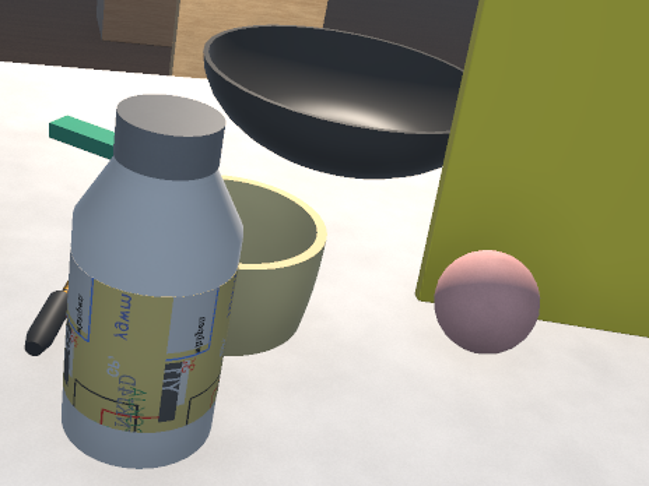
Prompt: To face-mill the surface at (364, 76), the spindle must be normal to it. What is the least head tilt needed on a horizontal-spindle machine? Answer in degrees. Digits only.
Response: 39

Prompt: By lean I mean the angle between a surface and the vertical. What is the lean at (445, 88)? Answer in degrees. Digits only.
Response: 25

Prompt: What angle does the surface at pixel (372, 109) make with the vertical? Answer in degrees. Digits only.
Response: 58

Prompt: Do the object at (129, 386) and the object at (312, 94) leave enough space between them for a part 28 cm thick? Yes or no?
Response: No

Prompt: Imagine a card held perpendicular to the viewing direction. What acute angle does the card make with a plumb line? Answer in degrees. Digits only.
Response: 28

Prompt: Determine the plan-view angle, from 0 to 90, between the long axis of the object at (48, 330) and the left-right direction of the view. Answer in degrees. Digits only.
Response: 87

